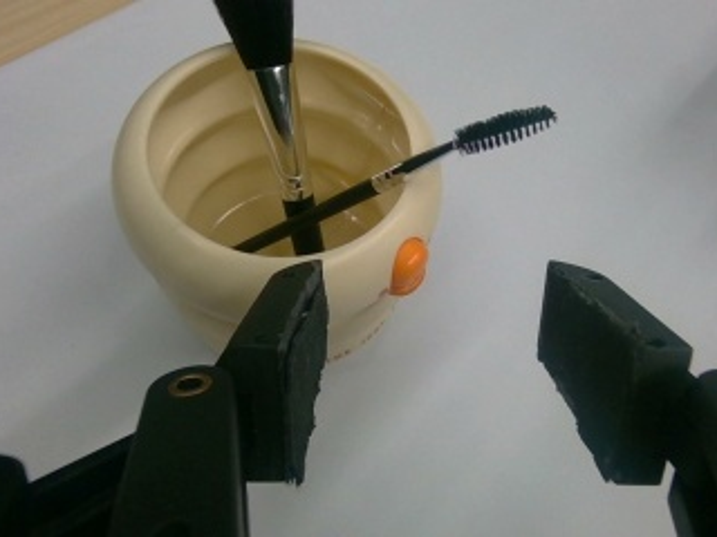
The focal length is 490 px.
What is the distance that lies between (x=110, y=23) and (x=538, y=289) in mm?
282

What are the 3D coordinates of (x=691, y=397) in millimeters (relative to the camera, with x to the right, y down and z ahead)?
(47, 18, 65)

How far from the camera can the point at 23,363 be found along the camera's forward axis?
20.8 cm

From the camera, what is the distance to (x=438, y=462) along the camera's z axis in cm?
21.1

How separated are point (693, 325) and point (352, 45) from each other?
25.7 cm

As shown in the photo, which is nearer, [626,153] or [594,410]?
[594,410]

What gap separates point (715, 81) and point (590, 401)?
1.215ft

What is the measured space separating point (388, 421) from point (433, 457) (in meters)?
0.025

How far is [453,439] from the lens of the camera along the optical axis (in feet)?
0.705

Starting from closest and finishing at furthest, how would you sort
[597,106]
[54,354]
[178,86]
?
1. [178,86]
2. [54,354]
3. [597,106]

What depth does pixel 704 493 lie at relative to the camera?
5.9cm

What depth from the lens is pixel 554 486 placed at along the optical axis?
212mm

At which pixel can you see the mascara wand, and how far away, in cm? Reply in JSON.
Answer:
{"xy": [386, 182], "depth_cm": 14.6}

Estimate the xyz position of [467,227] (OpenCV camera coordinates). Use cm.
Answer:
(5.9, -2.2, 25.9)

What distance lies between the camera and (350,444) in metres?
0.209

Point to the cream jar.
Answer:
[274,211]

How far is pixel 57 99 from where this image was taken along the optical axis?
0.261m

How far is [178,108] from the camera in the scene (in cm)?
16.4

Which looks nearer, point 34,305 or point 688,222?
point 34,305
